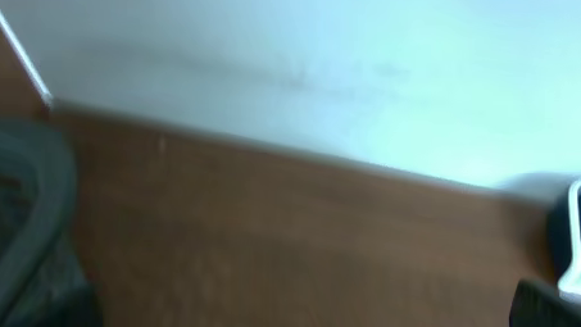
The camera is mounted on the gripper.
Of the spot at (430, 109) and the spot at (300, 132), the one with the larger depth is the spot at (300, 132).
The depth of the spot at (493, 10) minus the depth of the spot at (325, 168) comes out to -7.9 inches.
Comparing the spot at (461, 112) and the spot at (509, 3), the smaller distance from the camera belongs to the spot at (509, 3).
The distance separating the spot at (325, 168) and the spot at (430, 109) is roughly 6.7 inches.
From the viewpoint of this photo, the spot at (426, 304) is 19.0 inches away.
